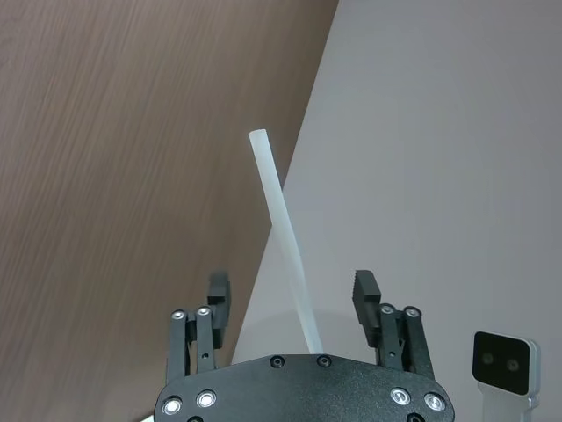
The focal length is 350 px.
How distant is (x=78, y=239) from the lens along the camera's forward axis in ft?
1.286

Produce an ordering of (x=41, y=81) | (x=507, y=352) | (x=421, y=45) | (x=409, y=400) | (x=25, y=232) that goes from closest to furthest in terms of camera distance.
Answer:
(x=409, y=400) → (x=507, y=352) → (x=41, y=81) → (x=25, y=232) → (x=421, y=45)

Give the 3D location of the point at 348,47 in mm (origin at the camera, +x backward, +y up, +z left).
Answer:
(-879, 422, -174)

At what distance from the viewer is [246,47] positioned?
594mm

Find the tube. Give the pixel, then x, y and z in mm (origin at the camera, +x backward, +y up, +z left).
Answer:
(286,237), at (-166, -12, -3)

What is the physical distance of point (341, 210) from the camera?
2.759 ft

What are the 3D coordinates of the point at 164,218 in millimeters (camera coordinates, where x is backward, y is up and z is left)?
(-515, -8, 172)

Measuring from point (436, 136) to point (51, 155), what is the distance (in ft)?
2.422

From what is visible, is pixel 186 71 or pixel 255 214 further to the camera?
pixel 255 214

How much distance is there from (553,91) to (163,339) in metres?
0.903

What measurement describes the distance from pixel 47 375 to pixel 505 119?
913mm

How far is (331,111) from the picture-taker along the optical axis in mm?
875

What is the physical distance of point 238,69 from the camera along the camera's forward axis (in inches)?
23.18

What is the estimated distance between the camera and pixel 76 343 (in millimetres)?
426

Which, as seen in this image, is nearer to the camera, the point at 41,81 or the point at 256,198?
the point at 41,81

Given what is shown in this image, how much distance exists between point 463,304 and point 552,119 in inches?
16.68

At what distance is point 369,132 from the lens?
0.836 metres

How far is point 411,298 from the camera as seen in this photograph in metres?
0.771
